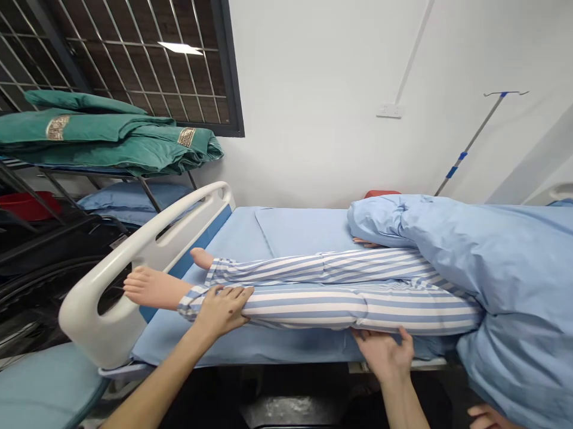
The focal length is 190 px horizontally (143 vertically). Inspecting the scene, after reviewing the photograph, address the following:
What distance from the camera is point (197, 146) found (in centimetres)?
112.9

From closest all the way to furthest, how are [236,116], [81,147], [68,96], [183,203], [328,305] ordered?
[328,305] → [183,203] → [68,96] → [81,147] → [236,116]

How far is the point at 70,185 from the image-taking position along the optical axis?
5.569 feet

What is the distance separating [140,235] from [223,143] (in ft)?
3.791

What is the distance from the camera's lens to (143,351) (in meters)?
0.486

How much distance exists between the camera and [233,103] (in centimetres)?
123.0

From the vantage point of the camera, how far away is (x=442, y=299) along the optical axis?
1.390 feet

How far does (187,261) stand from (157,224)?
0.229 meters

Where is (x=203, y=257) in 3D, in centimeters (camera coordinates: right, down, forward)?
(-24.7, 17.5, 60.3)

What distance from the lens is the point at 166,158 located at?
1001mm

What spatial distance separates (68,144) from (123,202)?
0.466 meters

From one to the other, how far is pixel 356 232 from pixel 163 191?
146.1cm

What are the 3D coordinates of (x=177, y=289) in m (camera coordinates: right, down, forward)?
(-0.216, 0.200, 0.403)

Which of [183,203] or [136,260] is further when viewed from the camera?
[183,203]

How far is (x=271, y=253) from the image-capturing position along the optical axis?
796 mm

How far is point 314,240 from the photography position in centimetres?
88.3

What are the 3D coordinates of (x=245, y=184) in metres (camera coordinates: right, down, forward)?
(-0.310, -0.315, 1.521)

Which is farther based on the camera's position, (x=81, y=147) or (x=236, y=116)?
(x=236, y=116)

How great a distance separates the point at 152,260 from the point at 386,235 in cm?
79.1

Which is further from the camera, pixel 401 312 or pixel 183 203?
pixel 183 203

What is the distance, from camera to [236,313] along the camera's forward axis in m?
0.372

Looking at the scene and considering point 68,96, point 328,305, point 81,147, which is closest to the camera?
point 328,305

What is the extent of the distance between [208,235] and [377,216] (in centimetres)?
72.9
